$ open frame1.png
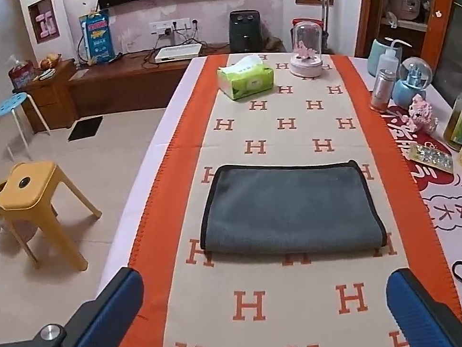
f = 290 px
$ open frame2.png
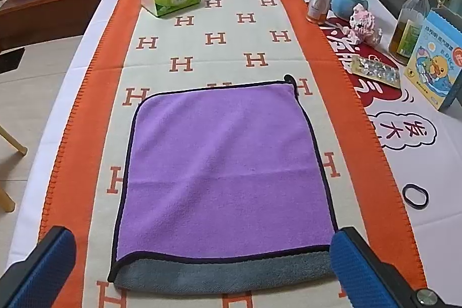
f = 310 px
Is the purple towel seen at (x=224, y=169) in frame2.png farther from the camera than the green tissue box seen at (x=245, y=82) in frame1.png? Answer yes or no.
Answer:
no
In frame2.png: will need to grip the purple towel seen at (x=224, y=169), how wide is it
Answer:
approximately 29.6cm
